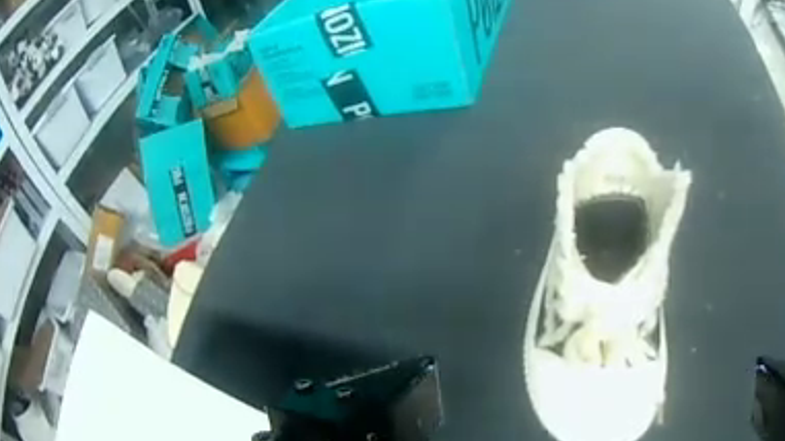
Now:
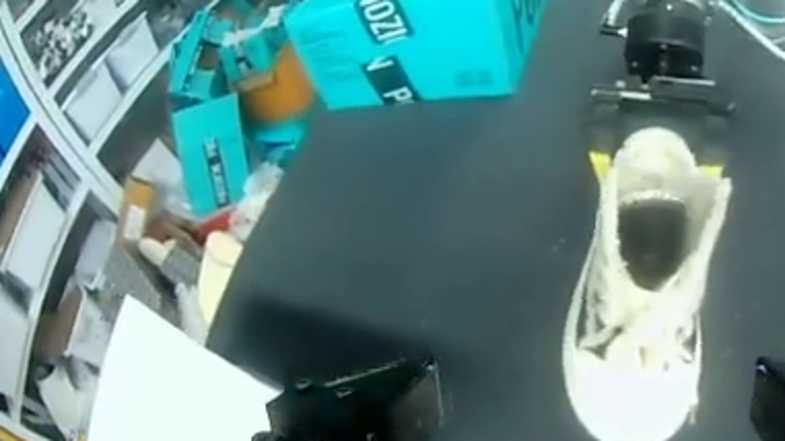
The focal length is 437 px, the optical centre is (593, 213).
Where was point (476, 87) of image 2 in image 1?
[434, 99]
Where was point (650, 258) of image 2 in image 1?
[608, 253]
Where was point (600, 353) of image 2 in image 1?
[558, 350]
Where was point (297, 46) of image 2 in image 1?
[259, 62]
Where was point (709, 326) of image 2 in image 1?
[674, 319]
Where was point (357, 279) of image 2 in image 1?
[318, 292]
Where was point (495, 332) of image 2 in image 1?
[457, 340]
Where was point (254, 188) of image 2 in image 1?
[219, 216]
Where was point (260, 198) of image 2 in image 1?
[224, 223]
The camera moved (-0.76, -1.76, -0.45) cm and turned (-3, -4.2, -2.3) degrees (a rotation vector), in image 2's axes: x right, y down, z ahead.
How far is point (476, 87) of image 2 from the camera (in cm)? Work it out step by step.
Match in image 1: (434, 99)
Lens distortion: too large to triangulate
Depth by eye ≈ 49.5 cm
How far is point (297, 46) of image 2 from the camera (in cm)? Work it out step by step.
Match in image 1: (259, 62)
Lens distortion: too large to triangulate
Depth by eye ≈ 42.9 cm
